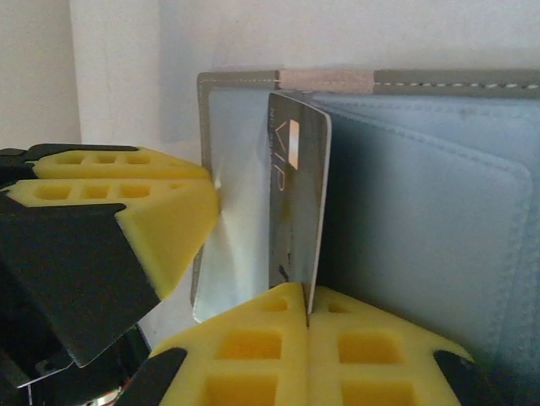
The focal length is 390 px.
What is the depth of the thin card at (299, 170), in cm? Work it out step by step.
Real size ≈ 4.2 cm
Endpoints: (299, 101), (299, 281)
Size in the image = 281 − 101 = 180 px
Distance from the camera = focal length × real size ÷ size in the image = 390 × 4.2 ÷ 180 = 9.1 cm
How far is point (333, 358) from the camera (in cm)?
6.2
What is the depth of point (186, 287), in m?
0.220
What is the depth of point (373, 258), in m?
0.087
